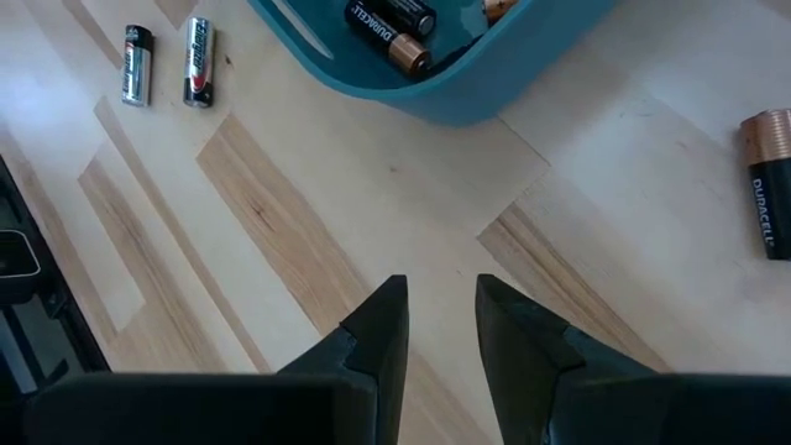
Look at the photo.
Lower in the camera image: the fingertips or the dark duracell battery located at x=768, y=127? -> The fingertips.
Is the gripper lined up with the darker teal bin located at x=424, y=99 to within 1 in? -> No.
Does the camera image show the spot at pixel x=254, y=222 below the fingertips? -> No.
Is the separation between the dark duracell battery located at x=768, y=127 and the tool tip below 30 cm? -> Yes.
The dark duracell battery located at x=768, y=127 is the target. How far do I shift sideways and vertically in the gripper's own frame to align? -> Right: 11.0 cm; up: 4.0 cm.
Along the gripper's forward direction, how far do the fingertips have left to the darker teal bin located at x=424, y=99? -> About 2.4 cm.
